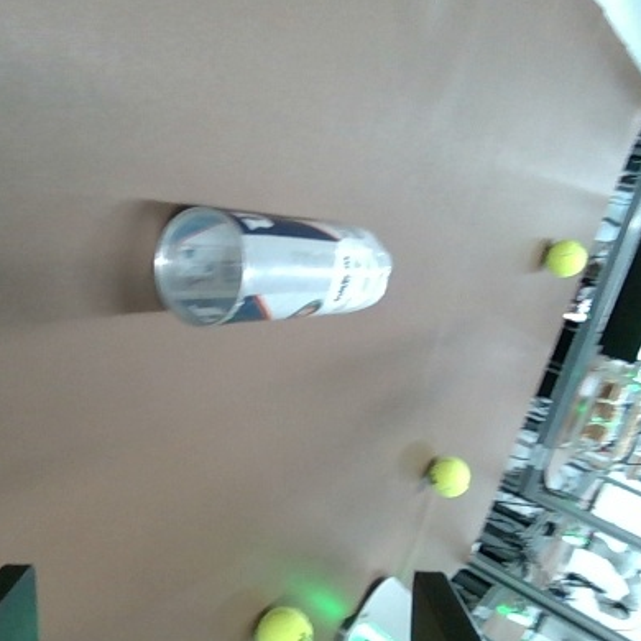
To fit around the tennis can at (x=268, y=268), the fingers should spread 7 cm.
